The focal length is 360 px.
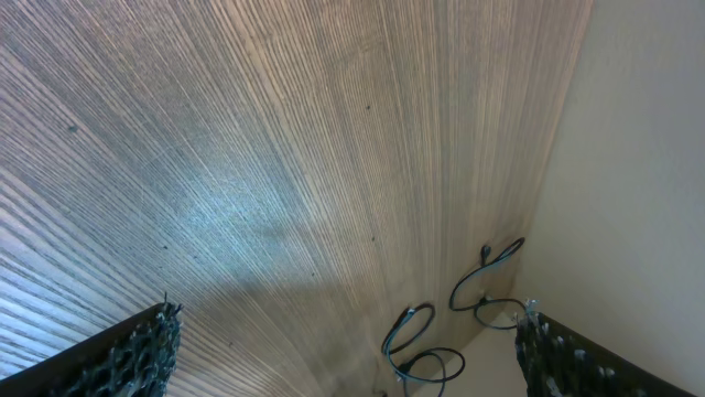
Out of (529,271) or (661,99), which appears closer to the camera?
(661,99)

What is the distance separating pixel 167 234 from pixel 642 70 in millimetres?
495

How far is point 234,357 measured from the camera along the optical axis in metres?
0.356

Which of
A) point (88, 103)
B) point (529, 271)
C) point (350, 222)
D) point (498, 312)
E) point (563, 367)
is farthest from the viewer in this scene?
point (498, 312)

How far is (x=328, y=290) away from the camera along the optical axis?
392 mm

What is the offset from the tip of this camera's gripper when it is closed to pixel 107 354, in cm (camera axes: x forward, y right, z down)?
(-2.7, -4.6, -0.4)

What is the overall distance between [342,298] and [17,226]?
304mm

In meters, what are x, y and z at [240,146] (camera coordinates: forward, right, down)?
(0.232, -0.073, -0.035)

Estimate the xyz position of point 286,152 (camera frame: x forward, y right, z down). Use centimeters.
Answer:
(25.6, -4.8, -3.4)

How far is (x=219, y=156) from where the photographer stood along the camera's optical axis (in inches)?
8.91

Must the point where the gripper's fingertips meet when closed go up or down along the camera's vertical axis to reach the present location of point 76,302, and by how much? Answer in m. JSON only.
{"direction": "down", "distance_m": 0.031}

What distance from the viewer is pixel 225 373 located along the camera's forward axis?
36.3 cm

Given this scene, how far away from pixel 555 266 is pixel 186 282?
0.686 meters

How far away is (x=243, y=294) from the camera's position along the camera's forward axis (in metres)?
0.314

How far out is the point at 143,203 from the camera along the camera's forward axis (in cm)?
21.4

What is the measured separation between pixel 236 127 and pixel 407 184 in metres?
0.197

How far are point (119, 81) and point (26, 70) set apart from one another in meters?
0.033

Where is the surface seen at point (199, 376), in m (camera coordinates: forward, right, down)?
(0.340, -0.147, 0.170)

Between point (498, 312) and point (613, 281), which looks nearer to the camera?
point (613, 281)

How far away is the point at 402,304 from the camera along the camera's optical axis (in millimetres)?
537

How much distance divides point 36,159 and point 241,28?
12.0 cm

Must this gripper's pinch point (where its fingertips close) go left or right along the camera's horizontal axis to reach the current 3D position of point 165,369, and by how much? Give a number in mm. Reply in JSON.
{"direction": "left", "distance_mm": 46}

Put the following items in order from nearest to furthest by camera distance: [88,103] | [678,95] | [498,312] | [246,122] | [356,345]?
[88,103] < [246,122] < [678,95] < [356,345] < [498,312]

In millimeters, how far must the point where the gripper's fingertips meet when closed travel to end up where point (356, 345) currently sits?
461

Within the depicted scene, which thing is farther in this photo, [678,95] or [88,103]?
[678,95]

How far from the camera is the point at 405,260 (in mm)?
463

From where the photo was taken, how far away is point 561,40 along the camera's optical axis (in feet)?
1.283
